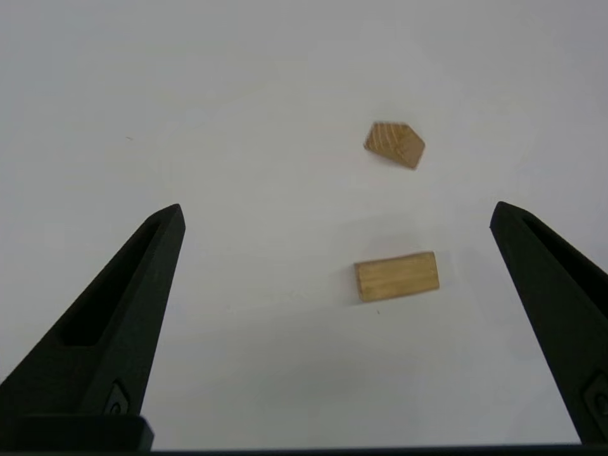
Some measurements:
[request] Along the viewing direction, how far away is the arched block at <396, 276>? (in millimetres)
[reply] 312 mm
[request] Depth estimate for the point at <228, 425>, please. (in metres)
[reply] 0.335 m
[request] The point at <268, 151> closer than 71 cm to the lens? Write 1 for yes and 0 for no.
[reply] 1
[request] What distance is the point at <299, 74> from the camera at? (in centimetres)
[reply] 35.9 cm
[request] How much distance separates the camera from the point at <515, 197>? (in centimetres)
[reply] 34.5 cm
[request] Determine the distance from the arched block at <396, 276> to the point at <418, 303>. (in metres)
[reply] 0.045 m
